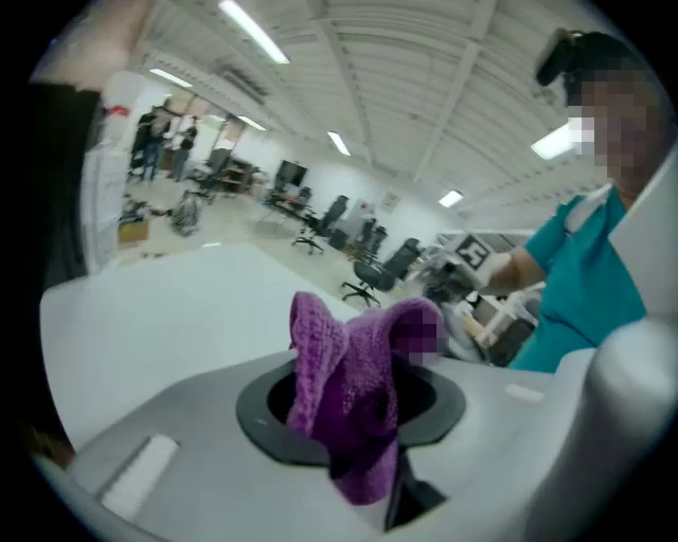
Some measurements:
The range from the camera to the surface at [440, 156] is eight feet.
Measured from the camera, the farther of the surface at [242, 277] and the surface at [421, 156] is the surface at [421, 156].
The surface at [432, 181] has a depth from the camera of twelve feet.
Of the surface at [421, 145] and the surface at [448, 304], the one nearer the lens is the surface at [448, 304].
From where the picture was taken, the surface at [218, 310] is about one foot away.
distance from the surface at [432, 181] to the surface at [448, 304] is roughly sixteen feet
